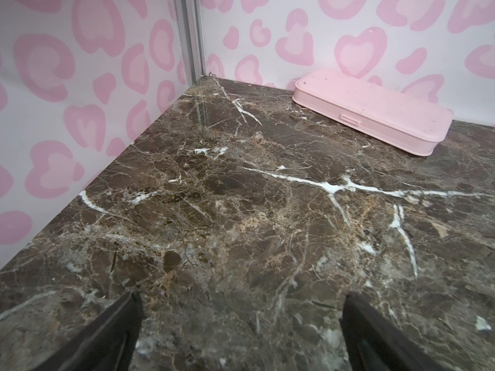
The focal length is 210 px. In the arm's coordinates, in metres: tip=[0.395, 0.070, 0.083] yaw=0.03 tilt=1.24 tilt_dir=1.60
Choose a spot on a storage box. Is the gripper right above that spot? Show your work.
Storage box: pixel (396, 117)
Where the gripper would land: (240, 336)
Offset right in the image ≈ 0.203 m
Offset up in the image ≈ 0.214 m
Image right, in the arm's axes = (cos(yaw), sin(yaw)) = (cos(0.03), sin(0.03)) = (1.000, 0.030)
Image up, in the arm's axes = (-sin(yaw), cos(yaw)) = (-0.030, 1.000)
Move = offset right × image right + offset up × image up = 0.203 × (1.000, 0.030) + 0.214 × (-0.030, 1.000) = (0.197, 0.220) m
Goal = tip + move = (0.395, 0.070) + (0.197, 0.220) = (0.592, 0.290) m
Distance to move = √(0.197² + 0.220²) = 0.295 m
Lined up (within 0.02 m)? 0.295 ≥ 0.02, so no
